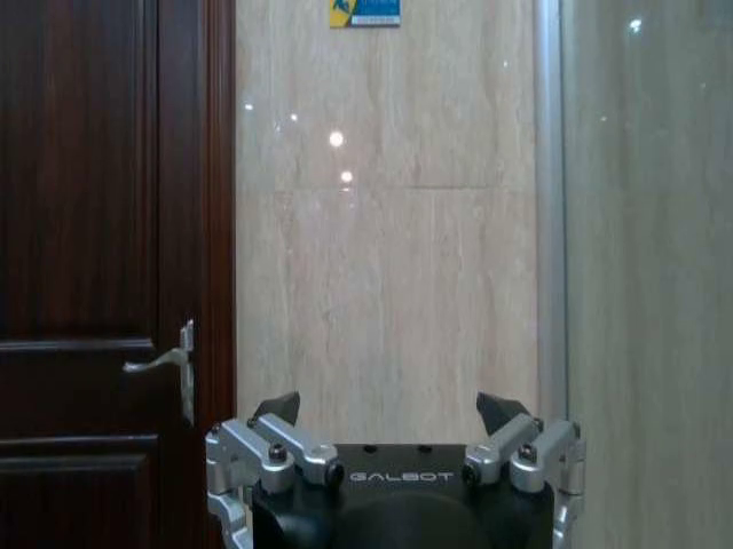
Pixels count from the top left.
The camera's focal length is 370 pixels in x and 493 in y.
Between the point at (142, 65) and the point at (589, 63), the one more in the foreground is the point at (589, 63).
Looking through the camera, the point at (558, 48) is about 599 millimetres away.
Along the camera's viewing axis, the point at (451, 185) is 620 millimetres out.
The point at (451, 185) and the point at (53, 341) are 772 millimetres apart.
